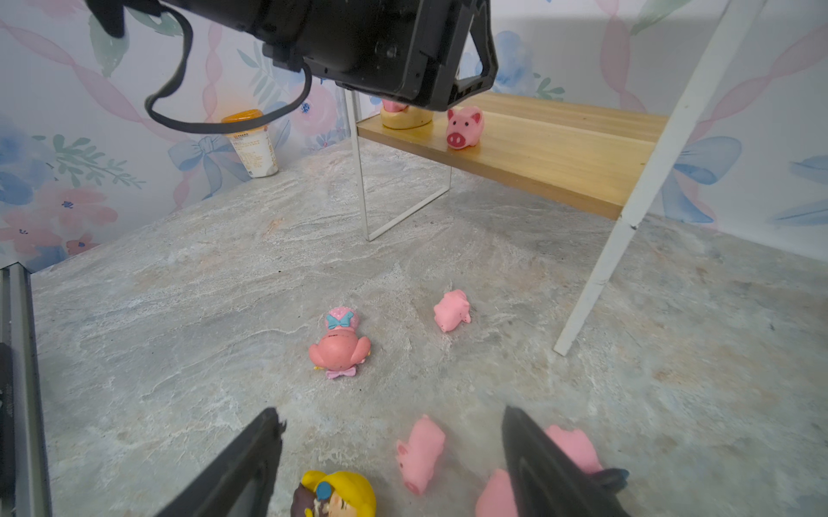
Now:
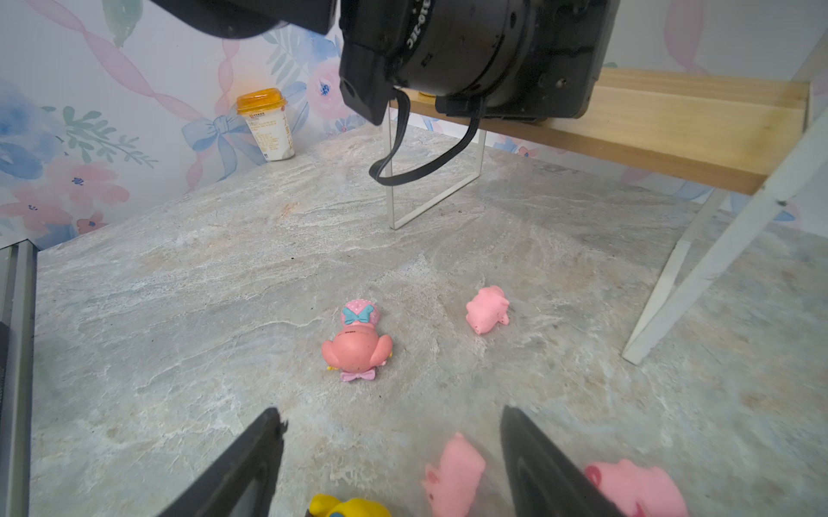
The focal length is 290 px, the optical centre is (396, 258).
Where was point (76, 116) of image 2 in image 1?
[65, 143]
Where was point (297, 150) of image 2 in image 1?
[281, 166]
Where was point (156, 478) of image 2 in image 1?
[166, 470]
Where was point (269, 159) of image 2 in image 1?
[254, 176]
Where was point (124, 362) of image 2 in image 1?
[127, 374]
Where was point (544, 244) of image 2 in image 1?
[504, 251]
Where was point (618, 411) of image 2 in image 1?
[556, 389]
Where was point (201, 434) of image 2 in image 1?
[204, 432]
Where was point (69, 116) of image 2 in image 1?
[59, 143]
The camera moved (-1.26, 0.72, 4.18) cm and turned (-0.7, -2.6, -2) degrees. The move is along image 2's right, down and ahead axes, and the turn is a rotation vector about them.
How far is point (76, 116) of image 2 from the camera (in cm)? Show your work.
In image 1: (65, 143)
Lens distortion: small
Corrected for the turn = (65, 143) rotated by (0.7, 2.6, 2) degrees = (96, 134)
Shift in x = 96 - 76 = 20 px
Pixels from centre = 96 - 396 = -300 px
Depth = (focal length × move right - pixels from centre × move ahead) / shift = (290 × (-1.26) - (-300) × 4.18) / 20 = (-365.4 - (-1254)) / 20 = 888.6 / 20 = 44.4 cm
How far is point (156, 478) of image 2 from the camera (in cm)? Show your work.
In image 1: (166, 470)
Lens distortion: small, but non-square pixels can throw off triangulation
Estimated depth ≈ 20.7 cm
